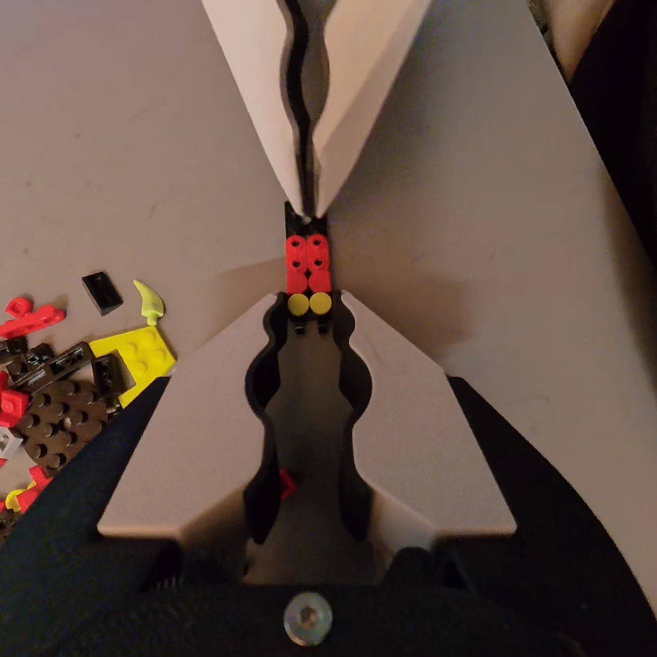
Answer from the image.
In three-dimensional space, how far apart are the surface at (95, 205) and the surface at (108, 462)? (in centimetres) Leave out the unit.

13.1

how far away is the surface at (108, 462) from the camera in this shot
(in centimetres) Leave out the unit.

7.3

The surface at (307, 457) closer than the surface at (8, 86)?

yep

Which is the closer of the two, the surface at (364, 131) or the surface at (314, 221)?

surface at (364, 131)

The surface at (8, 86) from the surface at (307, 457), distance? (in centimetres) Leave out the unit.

20.7

